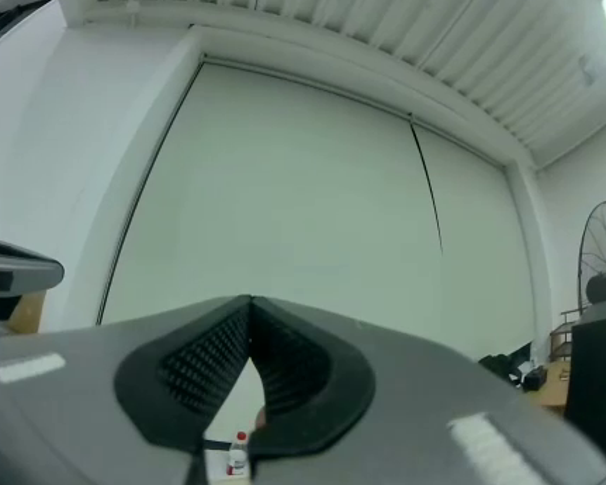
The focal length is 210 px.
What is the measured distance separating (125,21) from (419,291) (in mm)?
2587

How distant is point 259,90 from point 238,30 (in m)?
0.465

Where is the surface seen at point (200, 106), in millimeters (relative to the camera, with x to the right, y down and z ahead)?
(-545, -743, 907)

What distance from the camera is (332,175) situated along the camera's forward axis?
1109mm

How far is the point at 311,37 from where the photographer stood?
1.019m

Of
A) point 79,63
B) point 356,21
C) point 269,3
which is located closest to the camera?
point 79,63

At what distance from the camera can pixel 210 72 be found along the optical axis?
974 mm

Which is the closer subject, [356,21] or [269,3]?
[269,3]

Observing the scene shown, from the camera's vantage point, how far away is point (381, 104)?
142.0cm

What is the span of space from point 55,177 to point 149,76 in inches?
26.16

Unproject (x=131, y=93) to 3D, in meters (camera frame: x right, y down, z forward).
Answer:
(-0.762, -0.657, 0.596)

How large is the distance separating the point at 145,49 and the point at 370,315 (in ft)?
6.121

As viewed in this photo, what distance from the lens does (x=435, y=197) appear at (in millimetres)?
1401

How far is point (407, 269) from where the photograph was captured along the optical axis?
116.3 cm

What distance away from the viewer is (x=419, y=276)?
1.191m

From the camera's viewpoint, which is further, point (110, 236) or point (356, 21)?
point (356, 21)

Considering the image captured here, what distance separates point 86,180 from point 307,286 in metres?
0.983

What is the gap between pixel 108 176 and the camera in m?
0.518

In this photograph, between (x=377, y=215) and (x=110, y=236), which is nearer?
(x=110, y=236)

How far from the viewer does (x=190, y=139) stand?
85.4cm

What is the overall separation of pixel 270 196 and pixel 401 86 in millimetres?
1362

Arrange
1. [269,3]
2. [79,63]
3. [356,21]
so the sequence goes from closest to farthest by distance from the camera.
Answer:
[79,63], [269,3], [356,21]

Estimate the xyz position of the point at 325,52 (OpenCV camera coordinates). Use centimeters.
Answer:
(22.5, -124.4, 109.4)
